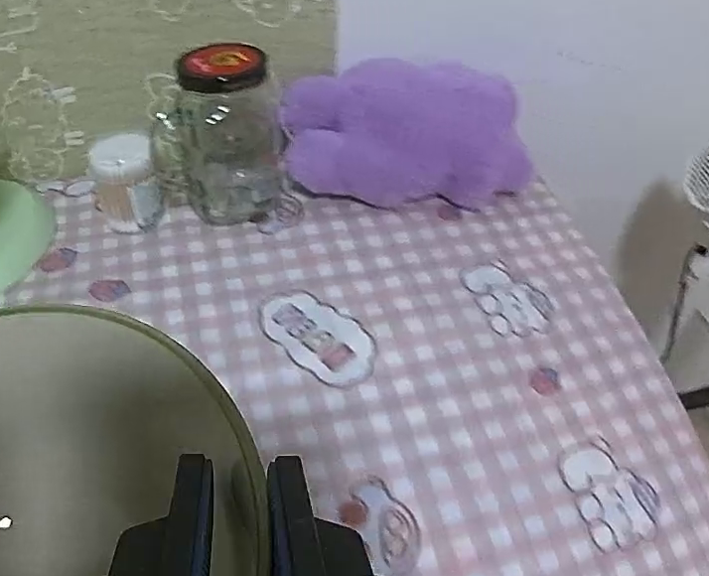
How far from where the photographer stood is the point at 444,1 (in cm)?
52.6

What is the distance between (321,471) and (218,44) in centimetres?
33.6

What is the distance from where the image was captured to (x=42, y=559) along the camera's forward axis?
129 millimetres

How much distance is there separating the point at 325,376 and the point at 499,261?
0.193 metres

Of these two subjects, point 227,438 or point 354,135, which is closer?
point 227,438

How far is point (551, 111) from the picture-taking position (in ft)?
2.090

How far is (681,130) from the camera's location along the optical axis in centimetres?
69.4

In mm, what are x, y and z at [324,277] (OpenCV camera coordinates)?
(-24, -8, 478)

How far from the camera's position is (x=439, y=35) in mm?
549

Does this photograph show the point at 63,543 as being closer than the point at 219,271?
Yes

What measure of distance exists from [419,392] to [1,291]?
0.337 m

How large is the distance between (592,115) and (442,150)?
0.256 meters

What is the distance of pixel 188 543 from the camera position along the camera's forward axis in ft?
0.270

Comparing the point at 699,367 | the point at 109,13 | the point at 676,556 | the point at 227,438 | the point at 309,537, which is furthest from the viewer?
the point at 699,367

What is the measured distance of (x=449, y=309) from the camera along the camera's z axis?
0.464m

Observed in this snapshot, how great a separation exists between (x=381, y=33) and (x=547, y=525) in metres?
0.433

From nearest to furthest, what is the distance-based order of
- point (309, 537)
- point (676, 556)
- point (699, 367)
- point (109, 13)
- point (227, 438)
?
point (309, 537) → point (227, 438) → point (676, 556) → point (109, 13) → point (699, 367)

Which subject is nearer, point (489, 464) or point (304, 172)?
point (489, 464)

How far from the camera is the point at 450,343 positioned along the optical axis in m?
0.440

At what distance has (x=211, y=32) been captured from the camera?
0.498 m

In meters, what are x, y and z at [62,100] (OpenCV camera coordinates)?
(-0.263, -0.178, 0.502)

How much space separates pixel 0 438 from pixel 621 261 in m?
0.858

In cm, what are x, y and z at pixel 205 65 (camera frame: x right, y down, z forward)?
(-10.8, -17.0, 43.3)
